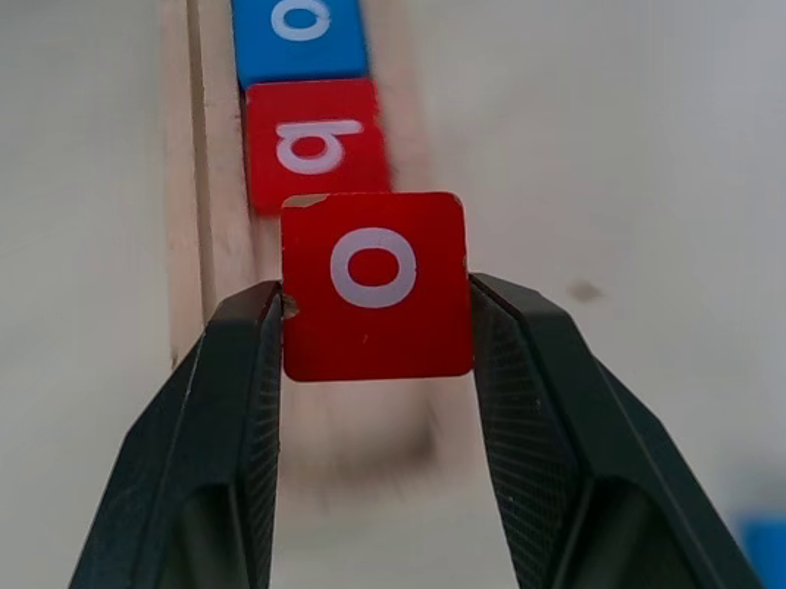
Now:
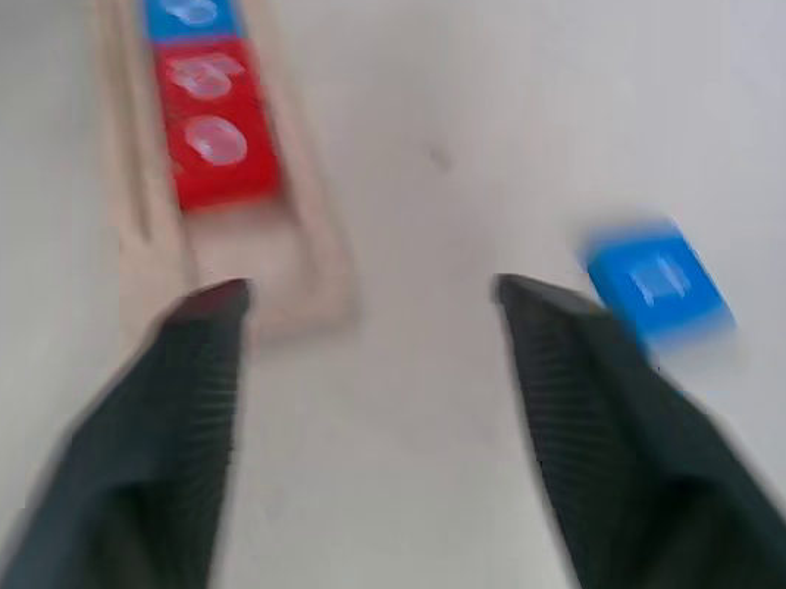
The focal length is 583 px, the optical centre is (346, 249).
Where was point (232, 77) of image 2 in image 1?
moved
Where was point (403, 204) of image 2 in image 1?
hidden
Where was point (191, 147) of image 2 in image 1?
moved
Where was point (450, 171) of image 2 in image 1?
[577, 301]
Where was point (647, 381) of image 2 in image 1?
on the gripper
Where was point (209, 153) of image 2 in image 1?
moved
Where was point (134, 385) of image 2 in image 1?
on the gripper
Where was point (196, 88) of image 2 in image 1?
moved
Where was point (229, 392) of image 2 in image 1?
on the gripper
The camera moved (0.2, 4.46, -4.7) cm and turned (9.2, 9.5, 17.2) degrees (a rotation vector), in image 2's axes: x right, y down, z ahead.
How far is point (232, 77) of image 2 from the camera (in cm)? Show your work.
Same point in image 1: it moved, so can't triangulate
Depth: about 16.9 cm
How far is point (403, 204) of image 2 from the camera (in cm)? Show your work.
Same point in image 1: hidden, so can't triangulate
Depth: about 17.4 cm
